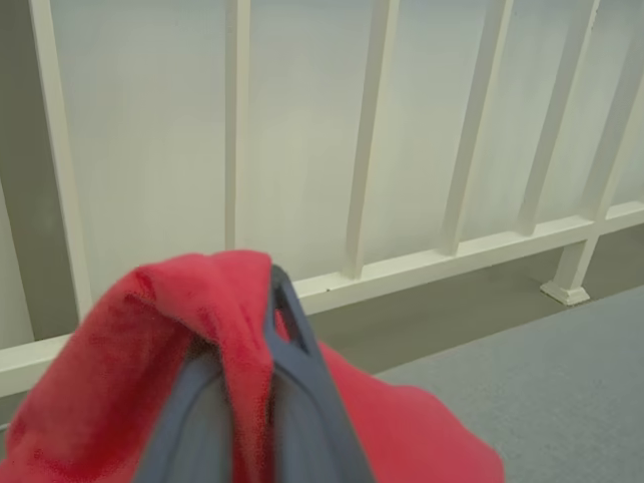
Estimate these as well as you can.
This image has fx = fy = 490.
1. What's the z-distance of the white railing at column 235, row 83 from the camera? No need to be exact.
51 centimetres
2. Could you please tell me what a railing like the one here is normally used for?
Preventing people from falling
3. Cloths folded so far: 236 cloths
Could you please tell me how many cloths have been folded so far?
236 cloths
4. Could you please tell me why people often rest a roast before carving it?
Resting lets the juices settle through the meat, so less is lost when it is carved.
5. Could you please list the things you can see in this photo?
I can see a red cloth, a grey gripper holding it, a white railing and a flat grey surface.
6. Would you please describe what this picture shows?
A grey gripper holds up a piece of red fabric near a grey surface, with a white barred railing behind it.
